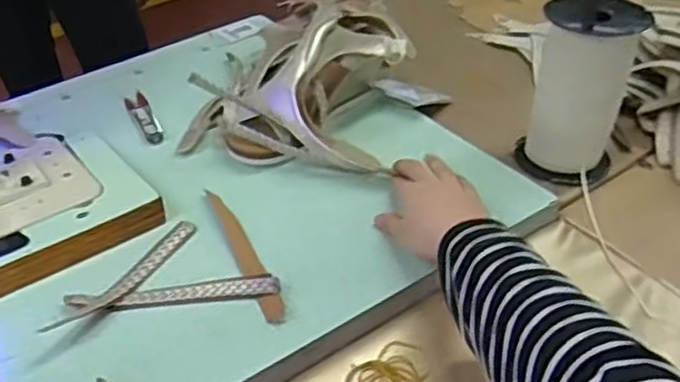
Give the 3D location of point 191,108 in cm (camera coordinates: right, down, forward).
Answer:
(-17.3, -9.5, 81.9)

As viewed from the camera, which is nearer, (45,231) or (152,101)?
(45,231)

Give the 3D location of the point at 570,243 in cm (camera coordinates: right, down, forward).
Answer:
(21.3, 4.9, 70.1)

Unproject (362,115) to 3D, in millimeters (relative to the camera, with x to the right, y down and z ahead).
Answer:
(23, -87, 833)

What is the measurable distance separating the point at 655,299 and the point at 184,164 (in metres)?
0.461

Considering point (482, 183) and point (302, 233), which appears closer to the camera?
point (302, 233)

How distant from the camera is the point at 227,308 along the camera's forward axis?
1.953 feet

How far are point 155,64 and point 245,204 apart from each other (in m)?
0.311

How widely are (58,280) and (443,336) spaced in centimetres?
33.2

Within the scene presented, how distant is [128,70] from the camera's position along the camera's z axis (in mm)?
901

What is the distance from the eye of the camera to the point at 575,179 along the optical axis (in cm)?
75.2

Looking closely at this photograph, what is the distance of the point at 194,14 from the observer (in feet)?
8.311

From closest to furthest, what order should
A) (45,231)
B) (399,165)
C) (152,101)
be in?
1. (45,231)
2. (399,165)
3. (152,101)

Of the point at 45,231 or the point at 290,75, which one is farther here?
the point at 290,75

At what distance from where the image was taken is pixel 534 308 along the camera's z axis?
452 mm

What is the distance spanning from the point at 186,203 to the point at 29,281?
16.6cm

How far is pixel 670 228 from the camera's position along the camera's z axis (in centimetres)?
73.7

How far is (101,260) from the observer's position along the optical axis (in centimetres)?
62.1

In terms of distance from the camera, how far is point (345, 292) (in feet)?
2.039

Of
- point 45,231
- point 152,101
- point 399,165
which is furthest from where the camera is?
point 152,101

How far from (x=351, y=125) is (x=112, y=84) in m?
0.306

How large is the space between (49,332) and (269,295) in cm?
18.2

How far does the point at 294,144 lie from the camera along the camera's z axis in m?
0.729
